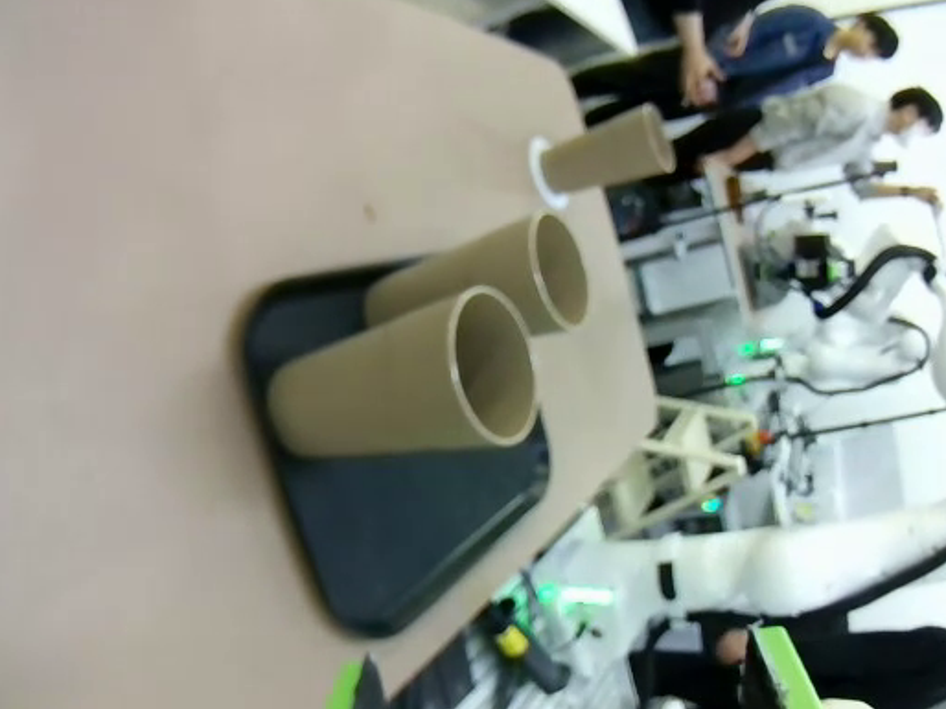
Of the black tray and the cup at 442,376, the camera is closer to the cup.
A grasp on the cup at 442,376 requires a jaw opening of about three inches.
